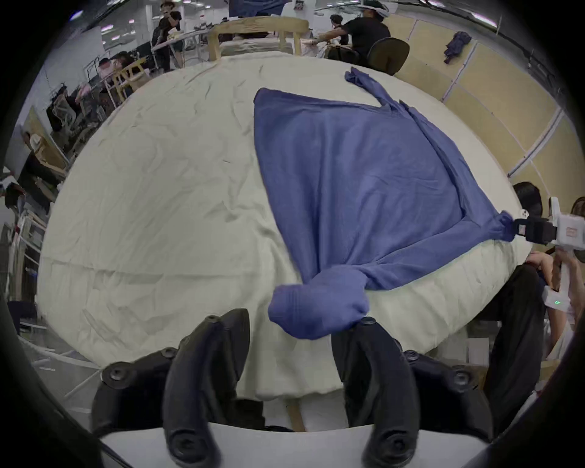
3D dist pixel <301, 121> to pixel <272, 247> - 22 centimetres
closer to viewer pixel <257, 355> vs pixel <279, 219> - pixel <257, 355>
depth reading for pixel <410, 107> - 38 centimetres
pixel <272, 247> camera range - 17 centimetres
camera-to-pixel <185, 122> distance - 24 centimetres
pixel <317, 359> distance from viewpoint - 13 centimetres
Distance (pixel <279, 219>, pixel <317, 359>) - 14 centimetres
